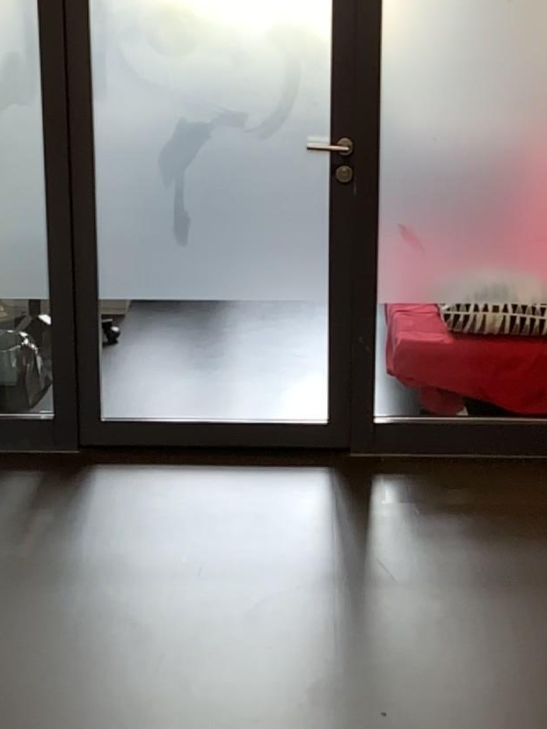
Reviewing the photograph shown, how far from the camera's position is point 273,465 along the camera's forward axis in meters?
4.47

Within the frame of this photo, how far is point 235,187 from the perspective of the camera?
4426 mm

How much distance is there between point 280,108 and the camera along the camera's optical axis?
435cm

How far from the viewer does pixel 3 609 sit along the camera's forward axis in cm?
355

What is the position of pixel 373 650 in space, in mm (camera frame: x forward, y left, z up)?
(3355, -237, -671)

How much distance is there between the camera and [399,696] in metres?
3.15

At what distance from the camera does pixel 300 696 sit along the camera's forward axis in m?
3.16

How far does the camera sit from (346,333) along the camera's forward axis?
178 inches

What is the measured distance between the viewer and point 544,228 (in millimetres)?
4418

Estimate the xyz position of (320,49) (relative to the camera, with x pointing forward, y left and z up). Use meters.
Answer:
(4.29, -0.15, 0.98)

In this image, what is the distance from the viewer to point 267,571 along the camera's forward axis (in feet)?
12.4
